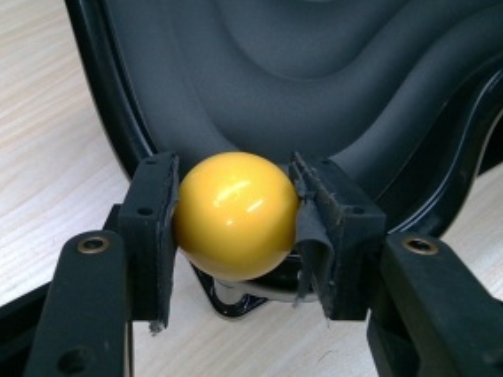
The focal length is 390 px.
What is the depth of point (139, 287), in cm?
7.8
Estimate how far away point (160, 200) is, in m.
0.081
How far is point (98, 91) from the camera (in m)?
0.117
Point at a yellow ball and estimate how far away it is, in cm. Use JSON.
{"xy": [234, 216], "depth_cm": 8.8}
